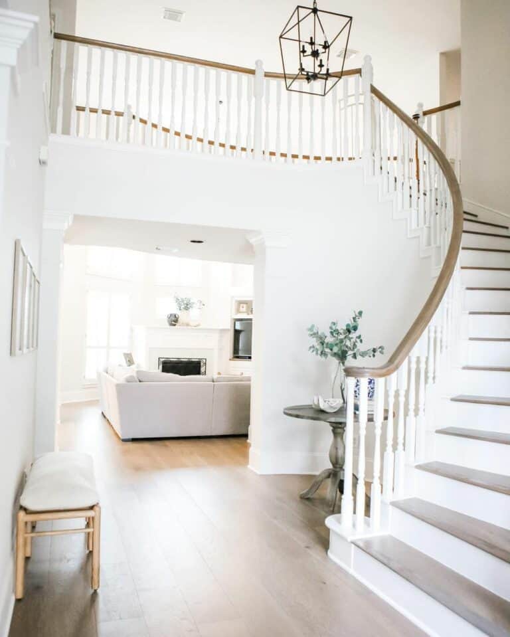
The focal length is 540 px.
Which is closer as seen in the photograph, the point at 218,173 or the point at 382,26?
the point at 218,173

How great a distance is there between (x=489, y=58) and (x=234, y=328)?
277 inches

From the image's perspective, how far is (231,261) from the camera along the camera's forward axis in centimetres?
706

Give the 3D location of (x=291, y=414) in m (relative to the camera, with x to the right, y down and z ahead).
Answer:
(0.28, 0.73, 4.14)

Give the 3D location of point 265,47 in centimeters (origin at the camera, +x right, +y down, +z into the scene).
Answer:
(14, -356, 716)

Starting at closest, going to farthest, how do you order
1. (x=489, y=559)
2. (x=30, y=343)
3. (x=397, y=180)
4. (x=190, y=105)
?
(x=489, y=559) < (x=30, y=343) < (x=397, y=180) < (x=190, y=105)

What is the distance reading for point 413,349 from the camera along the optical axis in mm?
3180

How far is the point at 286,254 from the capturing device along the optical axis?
511cm

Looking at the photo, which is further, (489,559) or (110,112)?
(110,112)

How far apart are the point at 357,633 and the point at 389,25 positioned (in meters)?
6.60

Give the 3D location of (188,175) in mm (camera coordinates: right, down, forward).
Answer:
(-604, -1293, 4934)

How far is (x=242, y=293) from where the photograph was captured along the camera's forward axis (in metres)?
11.3

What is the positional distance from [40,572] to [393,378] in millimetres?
2149

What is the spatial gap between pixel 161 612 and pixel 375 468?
4.37 ft

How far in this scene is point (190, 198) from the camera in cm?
494

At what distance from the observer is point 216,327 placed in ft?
38.4

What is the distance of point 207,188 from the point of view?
4977 mm

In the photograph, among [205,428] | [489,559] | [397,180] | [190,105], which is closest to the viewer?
[489,559]

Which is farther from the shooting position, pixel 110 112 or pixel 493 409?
pixel 110 112

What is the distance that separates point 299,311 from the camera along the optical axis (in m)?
5.10

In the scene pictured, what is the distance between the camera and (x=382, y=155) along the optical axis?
17.3ft

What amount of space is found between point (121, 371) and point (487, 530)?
16.2 feet

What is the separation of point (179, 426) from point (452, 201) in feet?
13.0
